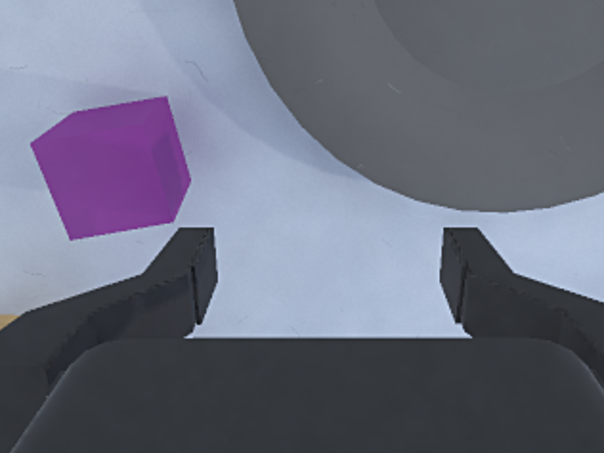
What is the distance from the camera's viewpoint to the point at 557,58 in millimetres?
164

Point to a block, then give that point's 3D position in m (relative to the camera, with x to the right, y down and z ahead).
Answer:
(115, 167), at (-0.053, -0.017, 0.150)

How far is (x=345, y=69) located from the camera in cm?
15.8

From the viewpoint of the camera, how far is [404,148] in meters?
0.169

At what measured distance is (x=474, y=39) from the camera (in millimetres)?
161

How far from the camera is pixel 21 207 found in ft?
0.624

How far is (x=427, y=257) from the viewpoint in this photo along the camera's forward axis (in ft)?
0.673

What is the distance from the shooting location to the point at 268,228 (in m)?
0.197

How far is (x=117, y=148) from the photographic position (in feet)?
0.483
